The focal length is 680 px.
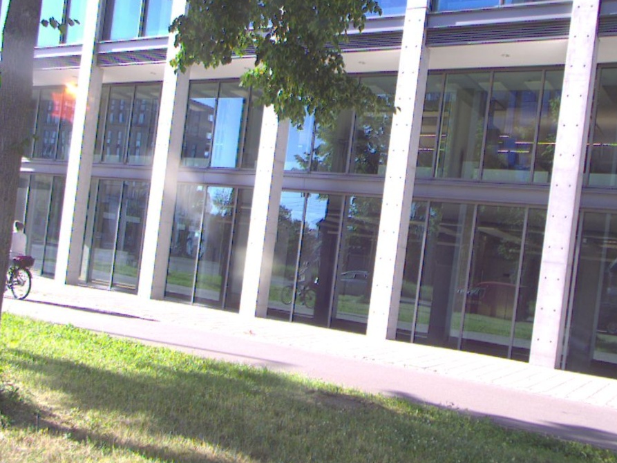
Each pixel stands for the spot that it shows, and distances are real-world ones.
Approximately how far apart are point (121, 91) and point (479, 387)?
735 inches

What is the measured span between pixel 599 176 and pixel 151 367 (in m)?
12.3

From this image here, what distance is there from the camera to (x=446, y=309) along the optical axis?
59.9ft

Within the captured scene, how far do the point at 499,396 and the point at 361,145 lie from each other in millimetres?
21917

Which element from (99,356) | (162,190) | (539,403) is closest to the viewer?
(99,356)

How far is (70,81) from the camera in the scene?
79.8ft

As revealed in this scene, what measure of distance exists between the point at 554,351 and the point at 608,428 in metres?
5.01

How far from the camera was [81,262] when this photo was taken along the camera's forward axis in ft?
71.9

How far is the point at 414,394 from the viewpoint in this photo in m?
9.20

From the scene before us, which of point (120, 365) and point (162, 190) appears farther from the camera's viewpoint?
point (162, 190)

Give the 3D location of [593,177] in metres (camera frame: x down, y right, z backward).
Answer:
(-1.25, 6.95, -16.44)

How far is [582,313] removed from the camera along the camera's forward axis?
640 inches

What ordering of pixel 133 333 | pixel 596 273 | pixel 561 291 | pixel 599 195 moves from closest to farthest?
pixel 133 333, pixel 561 291, pixel 599 195, pixel 596 273

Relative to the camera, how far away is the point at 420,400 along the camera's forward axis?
28.8 ft

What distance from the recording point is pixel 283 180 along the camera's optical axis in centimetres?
1795

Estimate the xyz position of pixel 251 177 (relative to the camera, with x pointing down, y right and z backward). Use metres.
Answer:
(-1.51, -1.66, -20.17)

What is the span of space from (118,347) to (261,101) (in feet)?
15.4

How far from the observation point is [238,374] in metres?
9.11

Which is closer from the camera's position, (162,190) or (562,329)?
(562,329)

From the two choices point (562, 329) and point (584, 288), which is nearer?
point (562, 329)

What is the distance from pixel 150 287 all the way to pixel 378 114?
1448 cm

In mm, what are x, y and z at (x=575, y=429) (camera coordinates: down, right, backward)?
(2289, 3220, -7961)

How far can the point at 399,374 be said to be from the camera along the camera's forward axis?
10.8m
